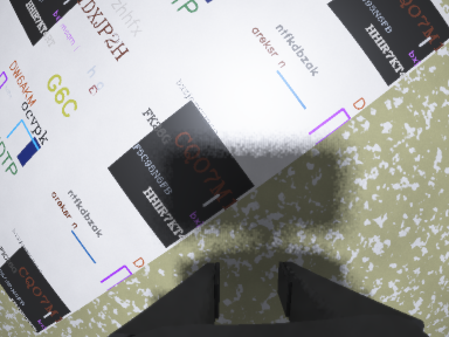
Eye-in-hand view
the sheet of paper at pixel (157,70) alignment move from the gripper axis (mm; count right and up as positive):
(-41, 92)
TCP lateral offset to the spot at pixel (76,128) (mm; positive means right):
-83
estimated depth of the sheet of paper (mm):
136
